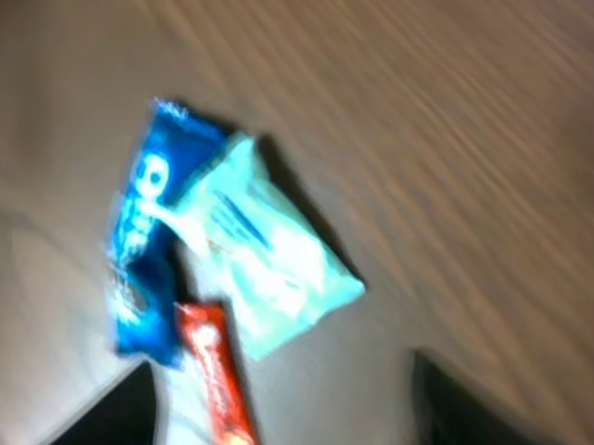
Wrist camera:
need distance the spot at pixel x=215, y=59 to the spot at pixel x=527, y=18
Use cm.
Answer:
~19.7 cm
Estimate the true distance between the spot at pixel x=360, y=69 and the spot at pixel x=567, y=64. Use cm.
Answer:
It comes to 11.7 cm.
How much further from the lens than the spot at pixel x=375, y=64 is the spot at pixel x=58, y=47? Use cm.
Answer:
5.8 cm.
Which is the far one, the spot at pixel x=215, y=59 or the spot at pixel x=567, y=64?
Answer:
That's the spot at pixel x=215, y=59.
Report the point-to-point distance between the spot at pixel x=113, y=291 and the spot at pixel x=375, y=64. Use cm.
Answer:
Roughly 25.3 cm in a straight line.
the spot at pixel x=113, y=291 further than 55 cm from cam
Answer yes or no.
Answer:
No.
